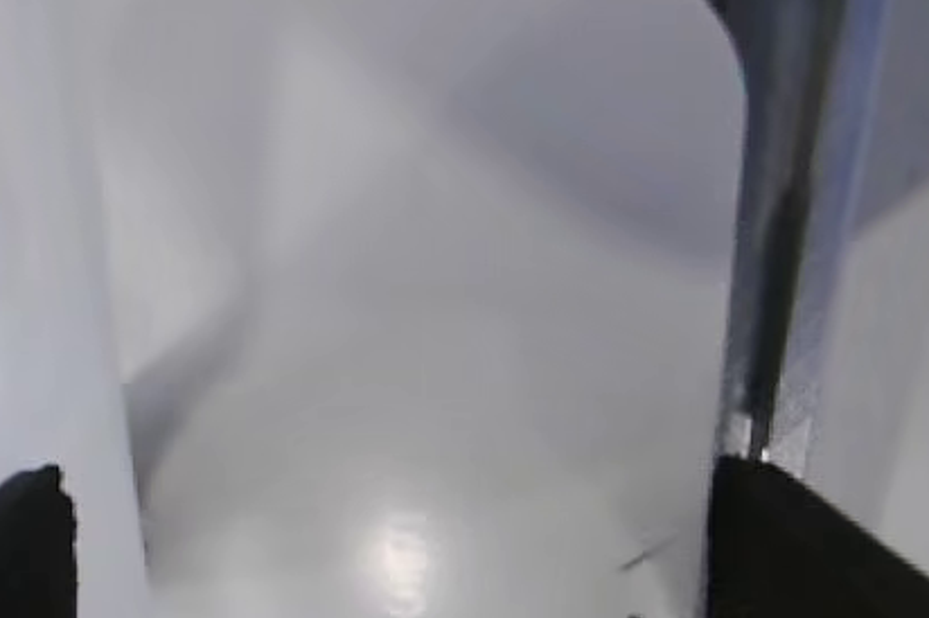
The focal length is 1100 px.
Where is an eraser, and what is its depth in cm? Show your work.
Pixel: (436, 328)
Edges: (129, 415), (715, 415)
Size in pixels = 715 - 129 = 586 px
Physical size ≈ 6.0 cm
Depth = focal length × physical size / size in pixels = 1100 × 6.0 / 586 = 11.3 cm
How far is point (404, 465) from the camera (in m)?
0.114
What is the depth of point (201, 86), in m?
0.103
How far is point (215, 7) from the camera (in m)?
0.101
